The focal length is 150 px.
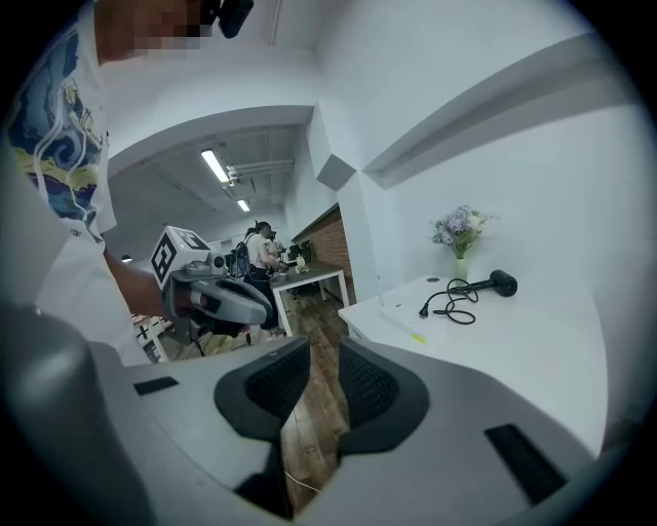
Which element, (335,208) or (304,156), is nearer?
(335,208)

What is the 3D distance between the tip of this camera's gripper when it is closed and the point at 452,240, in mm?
640

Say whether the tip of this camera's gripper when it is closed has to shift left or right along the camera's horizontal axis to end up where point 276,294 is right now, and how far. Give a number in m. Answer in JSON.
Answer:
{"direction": "left", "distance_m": 0.539}

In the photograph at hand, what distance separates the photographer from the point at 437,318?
1.374 feet

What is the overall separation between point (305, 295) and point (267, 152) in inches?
129.48

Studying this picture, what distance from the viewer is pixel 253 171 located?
9.123ft

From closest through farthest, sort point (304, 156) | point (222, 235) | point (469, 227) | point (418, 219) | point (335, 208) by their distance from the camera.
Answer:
point (469, 227), point (418, 219), point (335, 208), point (304, 156), point (222, 235)

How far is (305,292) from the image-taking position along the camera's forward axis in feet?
11.928

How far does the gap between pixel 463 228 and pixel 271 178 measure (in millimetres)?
4556

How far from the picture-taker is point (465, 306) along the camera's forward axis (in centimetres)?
42.6

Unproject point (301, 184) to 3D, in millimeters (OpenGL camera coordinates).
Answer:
(-509, 1401, -2718)

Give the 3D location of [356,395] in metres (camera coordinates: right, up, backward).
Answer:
(0.018, -0.086, -0.079)

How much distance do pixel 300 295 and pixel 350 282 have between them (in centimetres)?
189.1

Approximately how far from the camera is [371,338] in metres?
0.430

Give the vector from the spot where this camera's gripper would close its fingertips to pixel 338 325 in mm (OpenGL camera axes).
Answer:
(140, -842, -1901)

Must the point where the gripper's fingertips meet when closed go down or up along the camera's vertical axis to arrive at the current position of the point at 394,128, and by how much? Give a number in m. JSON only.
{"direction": "up", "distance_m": 0.724}

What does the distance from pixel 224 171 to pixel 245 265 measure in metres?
2.318

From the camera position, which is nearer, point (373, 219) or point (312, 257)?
point (373, 219)

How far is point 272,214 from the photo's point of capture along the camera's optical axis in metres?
5.474

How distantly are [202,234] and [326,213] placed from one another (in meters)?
5.529

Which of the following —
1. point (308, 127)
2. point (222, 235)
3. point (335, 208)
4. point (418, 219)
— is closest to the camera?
point (418, 219)

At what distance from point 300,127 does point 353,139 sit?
1817 mm

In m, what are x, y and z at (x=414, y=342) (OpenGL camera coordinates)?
(0.232, -0.226, -0.359)

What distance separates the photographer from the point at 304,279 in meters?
1.655

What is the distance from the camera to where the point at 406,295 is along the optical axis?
2.166 ft

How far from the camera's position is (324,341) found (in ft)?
5.557
